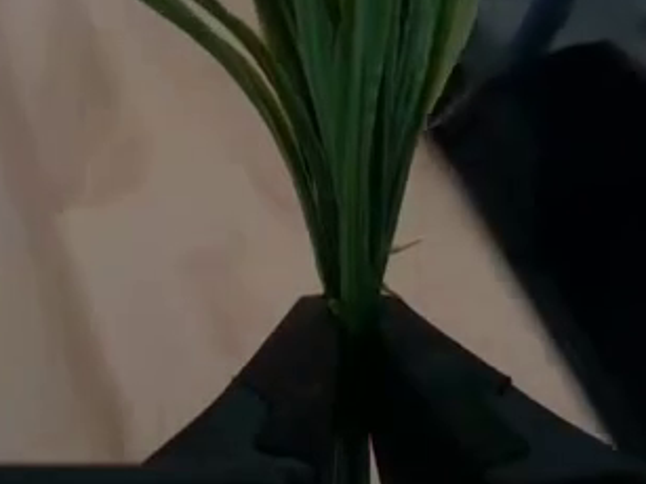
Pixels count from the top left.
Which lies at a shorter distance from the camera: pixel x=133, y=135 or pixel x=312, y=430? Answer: pixel x=312, y=430
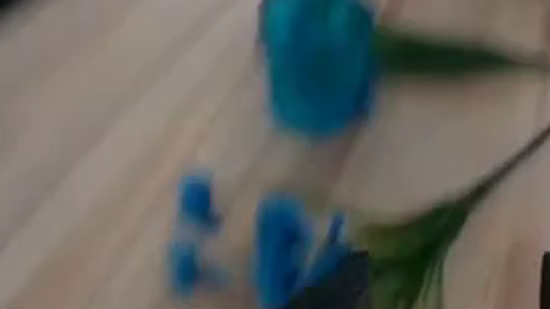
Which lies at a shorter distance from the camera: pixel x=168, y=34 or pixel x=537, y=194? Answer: pixel x=537, y=194
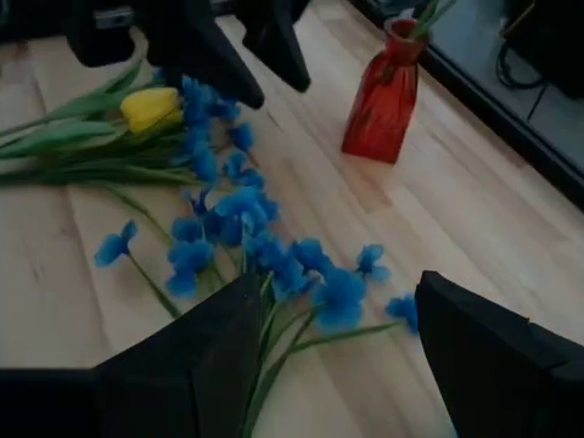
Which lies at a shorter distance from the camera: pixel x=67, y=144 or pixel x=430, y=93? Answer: pixel x=67, y=144
